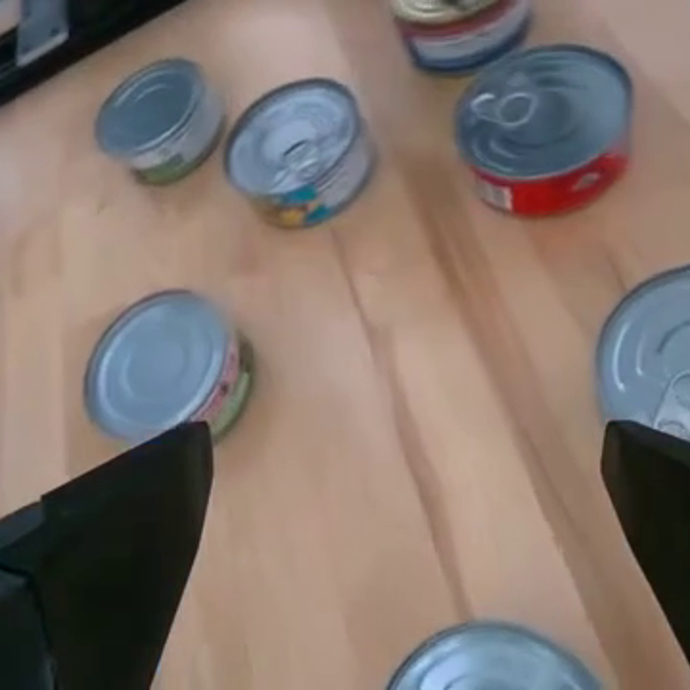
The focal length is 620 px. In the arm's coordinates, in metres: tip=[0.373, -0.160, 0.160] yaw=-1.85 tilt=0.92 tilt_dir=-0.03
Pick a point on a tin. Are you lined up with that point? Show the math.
Tin: at (487, 658)
Going straight down, the gripper lands at: (509, 597)
Gap right in the picture ≈ -0.007 m
Gap up in the picture ≈ -0.023 m
Picture right, in the arm's axes = (cos(yaw), sin(yaw)) = (cos(-1.85), sin(-1.85)) = (-0.276, -0.961)
Picture up, in the arm's axes = (-sin(yaw), cos(yaw)) = (0.961, -0.276)
Move = gap right · picture right + gap up · picture up = -0.007 · (-0.276, -0.961) + (-0.023) · (0.961, -0.276) = (-0.020, 0.013) m
Target = tip + move = (0.373, -0.160) + (-0.020, 0.013) = (0.353, -0.147) m
Distance to move = √((-0.020)² + 0.013²) = 0.024 m
Lined up (within 0.02 m)? 0.024 ≥ 0.02, so no
